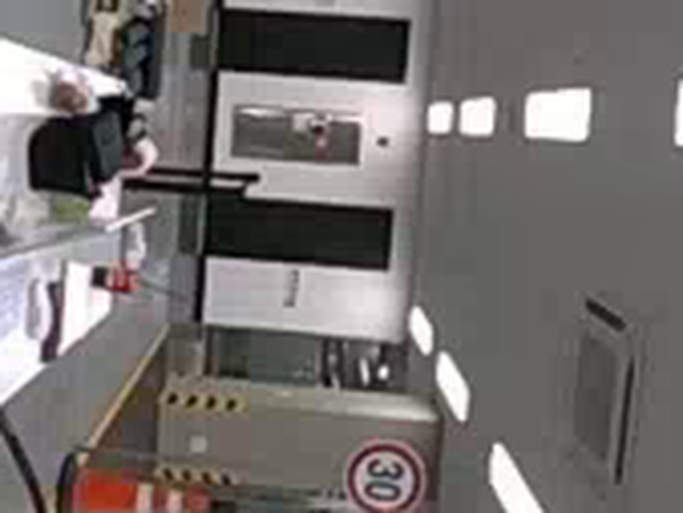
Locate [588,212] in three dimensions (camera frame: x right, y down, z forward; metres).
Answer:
(1.280, -0.244, 4.789)

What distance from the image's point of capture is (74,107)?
1585 mm

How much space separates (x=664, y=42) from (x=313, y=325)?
6.303 m

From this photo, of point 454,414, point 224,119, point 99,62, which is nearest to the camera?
point 99,62

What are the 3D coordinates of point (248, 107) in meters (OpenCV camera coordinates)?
(-1.025, -1.636, 9.414)

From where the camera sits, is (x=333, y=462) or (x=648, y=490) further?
(x=333, y=462)

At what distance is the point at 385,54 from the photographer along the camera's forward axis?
31.155ft

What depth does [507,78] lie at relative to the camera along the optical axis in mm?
6644

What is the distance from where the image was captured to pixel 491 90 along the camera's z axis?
23.542 feet

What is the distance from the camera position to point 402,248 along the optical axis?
32.010 feet

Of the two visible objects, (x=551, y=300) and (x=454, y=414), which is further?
(x=454, y=414)

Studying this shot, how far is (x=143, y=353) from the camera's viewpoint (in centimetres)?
754.1

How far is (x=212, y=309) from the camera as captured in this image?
9.639 meters

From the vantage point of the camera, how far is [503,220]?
6.535 meters

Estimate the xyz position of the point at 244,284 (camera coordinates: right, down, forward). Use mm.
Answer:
(-1088, 305, 9648)

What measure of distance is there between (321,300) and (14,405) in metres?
5.870

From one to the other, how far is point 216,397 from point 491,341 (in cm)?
268.3

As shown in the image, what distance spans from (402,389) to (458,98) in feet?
11.216

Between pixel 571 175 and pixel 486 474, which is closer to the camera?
pixel 571 175

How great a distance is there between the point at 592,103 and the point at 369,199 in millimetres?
4985

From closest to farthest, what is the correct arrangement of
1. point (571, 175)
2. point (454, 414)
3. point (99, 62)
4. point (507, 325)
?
point (99, 62) < point (571, 175) < point (507, 325) < point (454, 414)

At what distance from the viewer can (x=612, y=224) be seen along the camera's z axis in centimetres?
443.4

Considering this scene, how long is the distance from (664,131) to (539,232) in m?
1.784
